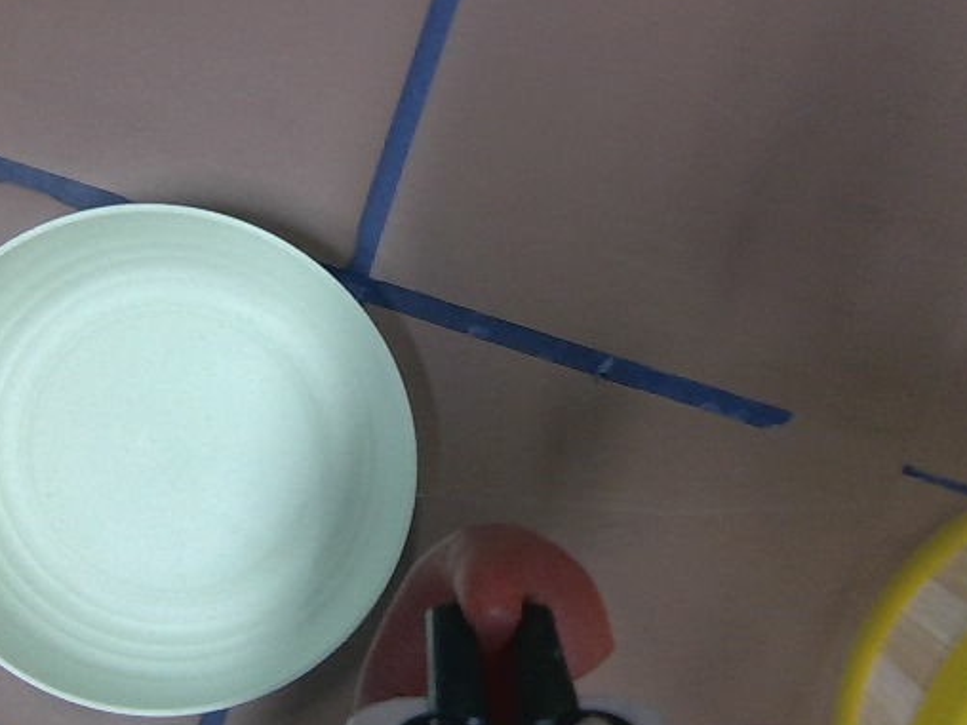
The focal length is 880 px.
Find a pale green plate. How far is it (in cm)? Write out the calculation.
Position in the image: (155, 434)
Opposite edges: (153, 206), (153, 714)
Size in pixels = 714 − 206 = 508 px
Actual size ≈ 20.9 cm
Depth = focal length × actual size / size in pixels = 880 × 20.9 / 508 = 36.2 cm
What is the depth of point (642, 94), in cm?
36.6
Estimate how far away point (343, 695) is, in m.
0.395
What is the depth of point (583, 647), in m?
0.175
